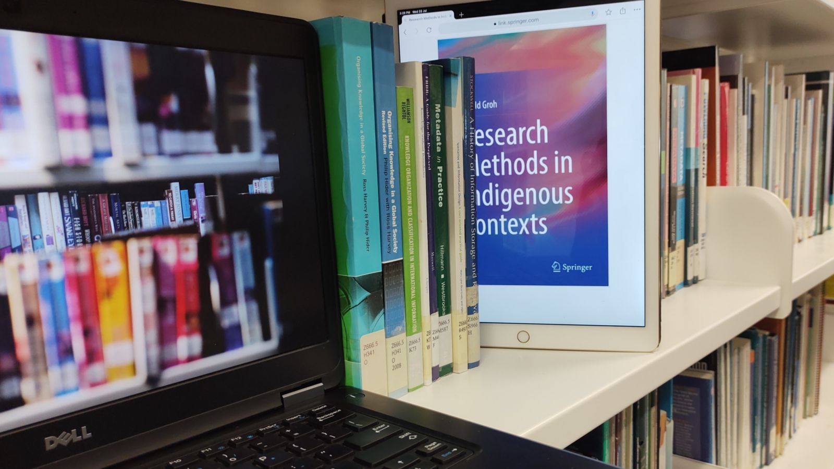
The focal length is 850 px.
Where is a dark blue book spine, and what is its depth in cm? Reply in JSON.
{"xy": [430, 213], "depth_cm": 57.7}
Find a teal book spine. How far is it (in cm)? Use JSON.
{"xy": [355, 194], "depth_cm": 53.1}
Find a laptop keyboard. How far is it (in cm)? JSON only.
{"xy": [327, 444], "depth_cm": 46.2}
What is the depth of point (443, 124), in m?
0.58
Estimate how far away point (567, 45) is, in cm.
62.4
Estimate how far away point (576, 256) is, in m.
0.64
